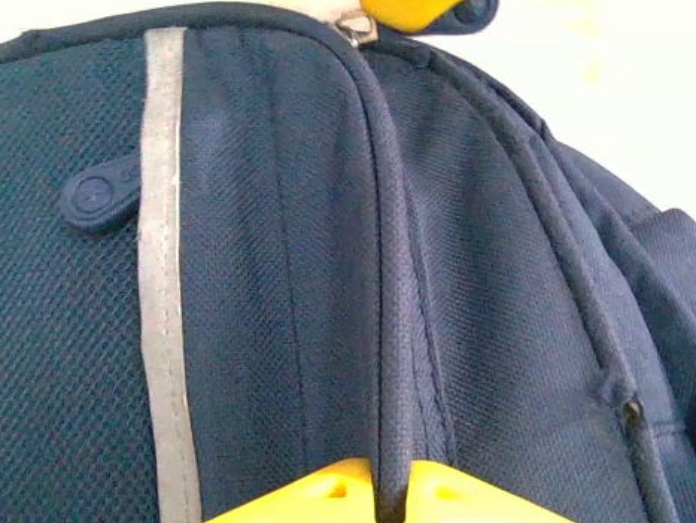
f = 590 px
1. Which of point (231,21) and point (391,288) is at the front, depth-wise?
The nearer one is point (391,288).
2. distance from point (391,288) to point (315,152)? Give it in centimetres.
I'd say 4.5 centimeters.
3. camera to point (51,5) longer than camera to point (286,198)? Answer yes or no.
yes
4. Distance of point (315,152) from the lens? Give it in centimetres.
Roughly 13.0 centimeters.
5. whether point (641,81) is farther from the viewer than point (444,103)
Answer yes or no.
yes
